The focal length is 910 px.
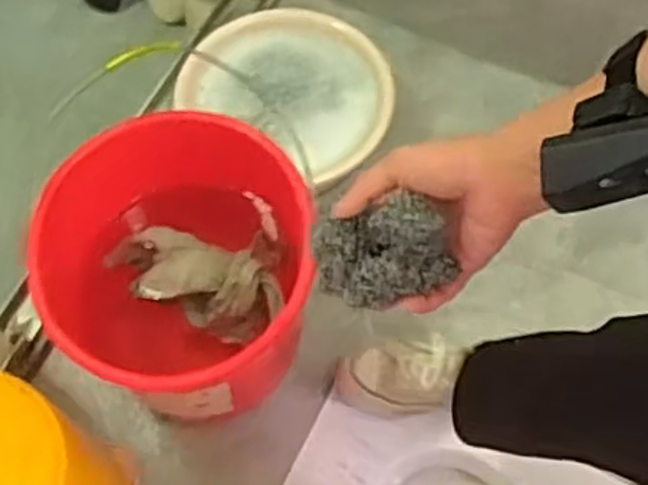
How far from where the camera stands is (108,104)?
1.533 m

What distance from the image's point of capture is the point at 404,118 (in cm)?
147.4

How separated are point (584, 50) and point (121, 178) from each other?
700 mm

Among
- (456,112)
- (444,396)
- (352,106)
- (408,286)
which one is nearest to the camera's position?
(408,286)

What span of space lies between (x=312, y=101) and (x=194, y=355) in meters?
0.405

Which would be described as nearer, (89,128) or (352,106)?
(352,106)

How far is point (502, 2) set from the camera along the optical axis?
4.492 ft

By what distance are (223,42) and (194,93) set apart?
0.092m

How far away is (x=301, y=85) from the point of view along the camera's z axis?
4.408ft

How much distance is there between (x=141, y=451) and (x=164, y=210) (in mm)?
323

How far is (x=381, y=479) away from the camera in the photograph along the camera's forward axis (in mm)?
1204

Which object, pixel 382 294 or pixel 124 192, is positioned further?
pixel 124 192

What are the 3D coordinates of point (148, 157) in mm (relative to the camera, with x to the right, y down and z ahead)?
(-214, -105, 1119)

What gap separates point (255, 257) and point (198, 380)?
0.231m

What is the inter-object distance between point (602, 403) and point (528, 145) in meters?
0.332

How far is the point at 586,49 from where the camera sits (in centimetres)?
133.3

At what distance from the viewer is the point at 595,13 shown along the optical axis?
50.29 inches

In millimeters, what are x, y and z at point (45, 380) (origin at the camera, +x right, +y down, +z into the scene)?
(-384, 191, 1263)

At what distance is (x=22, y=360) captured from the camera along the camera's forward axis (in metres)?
1.248

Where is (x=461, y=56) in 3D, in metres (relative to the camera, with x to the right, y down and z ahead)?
(0.231, -0.312, 1.523)

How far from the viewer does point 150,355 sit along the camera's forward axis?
124.3cm

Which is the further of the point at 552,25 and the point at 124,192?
the point at 552,25

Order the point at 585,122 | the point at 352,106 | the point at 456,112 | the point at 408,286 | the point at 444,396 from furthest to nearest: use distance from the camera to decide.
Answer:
1. the point at 456,112
2. the point at 352,106
3. the point at 444,396
4. the point at 408,286
5. the point at 585,122
